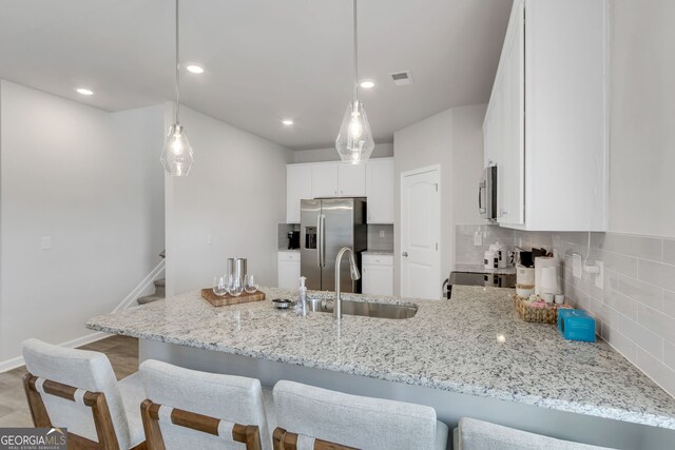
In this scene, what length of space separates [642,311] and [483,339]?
0.50 m

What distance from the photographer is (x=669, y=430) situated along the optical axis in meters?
0.95

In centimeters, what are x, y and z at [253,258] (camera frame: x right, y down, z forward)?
(-119, 48, 488)

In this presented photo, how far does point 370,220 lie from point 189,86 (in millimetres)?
2971

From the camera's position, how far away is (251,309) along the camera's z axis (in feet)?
6.01

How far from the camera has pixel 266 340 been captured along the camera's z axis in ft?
4.38

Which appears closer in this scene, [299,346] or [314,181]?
[299,346]

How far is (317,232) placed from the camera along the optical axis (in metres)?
4.98

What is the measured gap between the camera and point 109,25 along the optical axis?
2186 millimetres

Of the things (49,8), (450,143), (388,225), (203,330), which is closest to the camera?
(203,330)

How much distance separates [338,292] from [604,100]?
131 cm

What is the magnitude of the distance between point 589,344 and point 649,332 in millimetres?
308

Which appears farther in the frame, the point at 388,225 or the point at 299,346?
the point at 388,225

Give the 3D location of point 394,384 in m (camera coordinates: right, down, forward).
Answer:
(0.22, 0.61, 1.31)

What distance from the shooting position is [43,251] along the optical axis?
331 centimetres

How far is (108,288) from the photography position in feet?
13.0

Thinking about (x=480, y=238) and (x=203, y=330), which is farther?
(x=480, y=238)

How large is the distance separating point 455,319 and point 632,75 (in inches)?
44.3

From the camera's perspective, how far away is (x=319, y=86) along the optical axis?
124 inches

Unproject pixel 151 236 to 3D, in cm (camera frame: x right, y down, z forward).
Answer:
(-242, 15, 448)

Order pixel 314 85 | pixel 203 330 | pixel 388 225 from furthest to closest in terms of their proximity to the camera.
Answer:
pixel 388 225 > pixel 314 85 > pixel 203 330

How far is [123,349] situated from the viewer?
11.6 ft

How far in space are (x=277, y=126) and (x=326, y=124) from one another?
65cm
